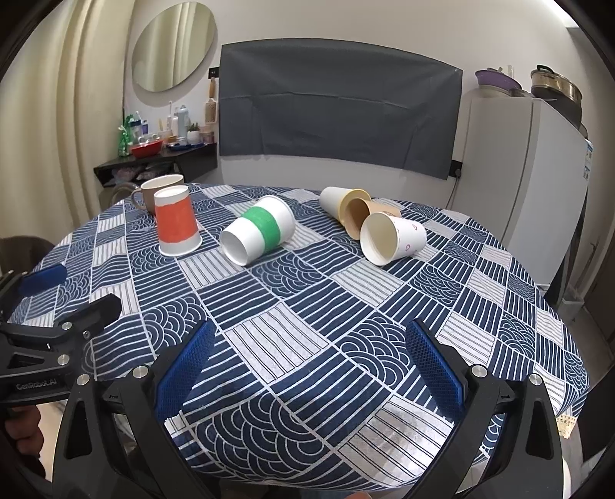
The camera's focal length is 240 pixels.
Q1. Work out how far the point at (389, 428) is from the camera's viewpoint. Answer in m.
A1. 0.137 meters.

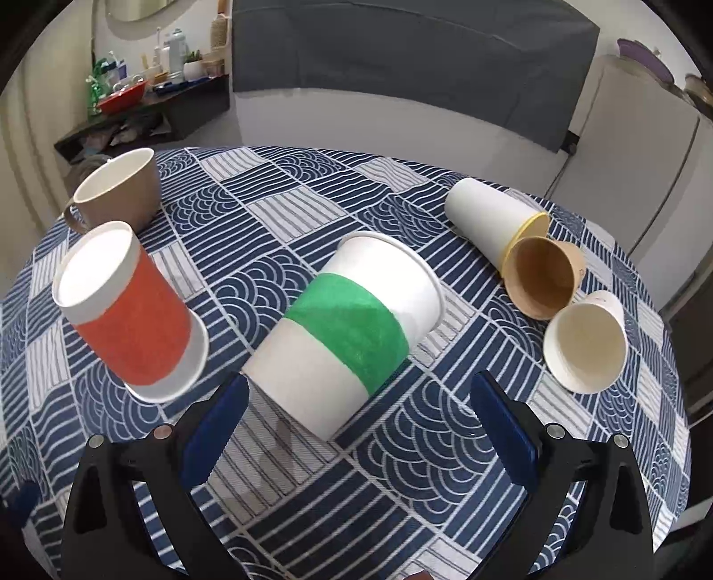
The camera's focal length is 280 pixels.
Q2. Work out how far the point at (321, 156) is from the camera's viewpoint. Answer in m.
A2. 0.334 meters.

